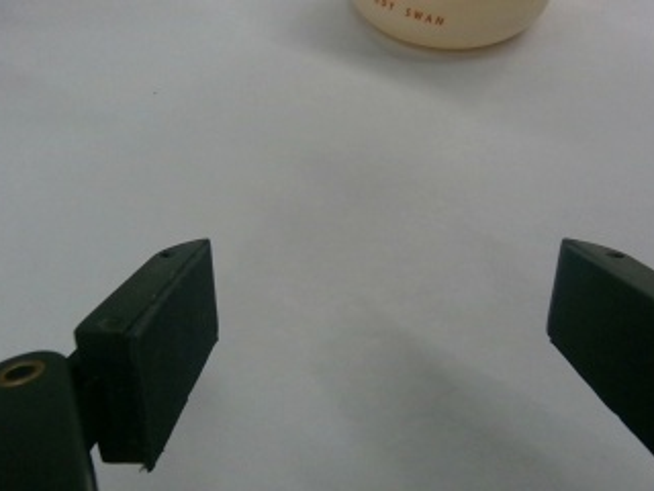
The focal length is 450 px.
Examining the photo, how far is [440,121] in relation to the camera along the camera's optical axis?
189 millimetres

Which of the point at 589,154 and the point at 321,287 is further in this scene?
the point at 589,154

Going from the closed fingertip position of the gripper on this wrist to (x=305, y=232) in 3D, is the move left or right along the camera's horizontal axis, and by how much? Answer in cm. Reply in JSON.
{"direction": "left", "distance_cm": 2.0}

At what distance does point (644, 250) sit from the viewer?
0.503 feet

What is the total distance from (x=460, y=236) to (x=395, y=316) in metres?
0.040

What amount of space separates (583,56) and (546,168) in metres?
0.080

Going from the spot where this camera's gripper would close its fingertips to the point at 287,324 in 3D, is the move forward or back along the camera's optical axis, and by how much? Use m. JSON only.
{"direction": "forward", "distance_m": 0.031}

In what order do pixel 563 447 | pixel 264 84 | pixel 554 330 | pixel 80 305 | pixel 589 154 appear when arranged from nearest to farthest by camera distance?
pixel 554 330 < pixel 563 447 < pixel 80 305 < pixel 589 154 < pixel 264 84

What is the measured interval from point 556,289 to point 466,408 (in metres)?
0.050

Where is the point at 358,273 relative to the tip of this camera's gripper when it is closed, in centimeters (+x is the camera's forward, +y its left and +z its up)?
(4.0, 0.1, -0.3)

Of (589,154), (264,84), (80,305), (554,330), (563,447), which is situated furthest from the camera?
(264,84)

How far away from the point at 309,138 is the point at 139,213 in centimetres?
7.3

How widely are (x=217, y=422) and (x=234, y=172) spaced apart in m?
0.094

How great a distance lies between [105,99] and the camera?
8.00 inches

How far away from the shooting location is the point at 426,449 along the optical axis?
0.122 meters

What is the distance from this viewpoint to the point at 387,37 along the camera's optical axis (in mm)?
221

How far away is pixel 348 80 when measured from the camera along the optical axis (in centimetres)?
20.4

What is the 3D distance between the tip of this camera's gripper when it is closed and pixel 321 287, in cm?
4.1

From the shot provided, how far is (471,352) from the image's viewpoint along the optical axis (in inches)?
5.36

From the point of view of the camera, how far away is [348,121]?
0.190 metres

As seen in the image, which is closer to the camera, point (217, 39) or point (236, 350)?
point (236, 350)

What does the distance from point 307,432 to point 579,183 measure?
0.137 meters

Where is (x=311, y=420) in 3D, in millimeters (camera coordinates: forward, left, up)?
(128, 4, -50)

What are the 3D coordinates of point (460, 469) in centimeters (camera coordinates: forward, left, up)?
(11.9, -3.7, -6.1)

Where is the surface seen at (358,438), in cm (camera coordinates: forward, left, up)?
(12.4, -0.9, -5.4)

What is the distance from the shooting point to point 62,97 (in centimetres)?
20.4

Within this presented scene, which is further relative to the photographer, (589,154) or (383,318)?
(589,154)
